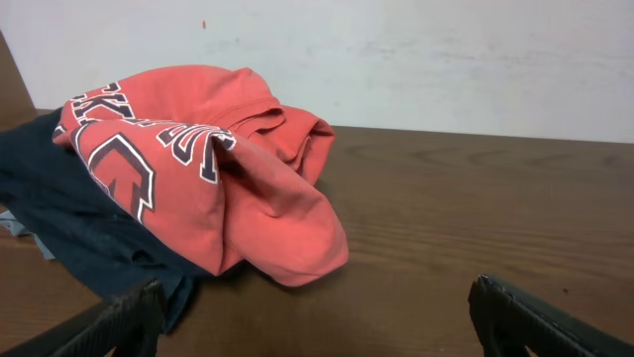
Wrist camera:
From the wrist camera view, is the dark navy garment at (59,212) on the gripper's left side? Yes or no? yes
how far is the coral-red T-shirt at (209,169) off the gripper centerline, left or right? It's 2.6 inches to the left.
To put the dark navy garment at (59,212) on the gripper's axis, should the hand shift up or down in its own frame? It's down in the gripper's frame.
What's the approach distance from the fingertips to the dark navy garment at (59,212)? It's 6.1 inches.
